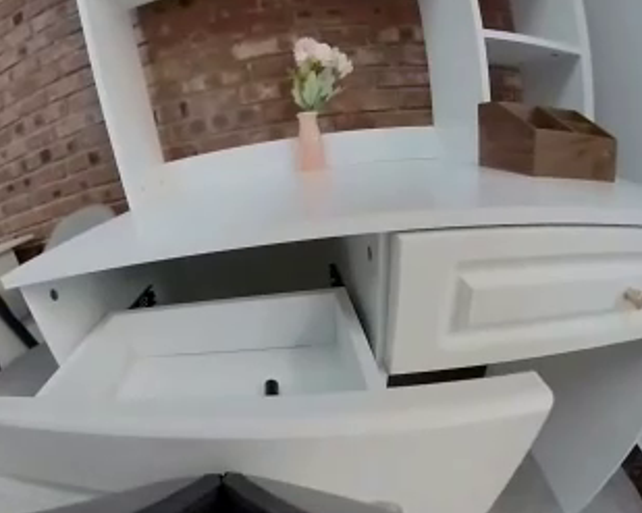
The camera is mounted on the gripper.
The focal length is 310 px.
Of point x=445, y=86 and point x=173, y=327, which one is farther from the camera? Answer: point x=445, y=86
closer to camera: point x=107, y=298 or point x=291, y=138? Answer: point x=107, y=298
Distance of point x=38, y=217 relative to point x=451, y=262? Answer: 117 centimeters
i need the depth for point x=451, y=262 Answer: 28 centimeters
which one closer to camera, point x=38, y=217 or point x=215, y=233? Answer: point x=215, y=233
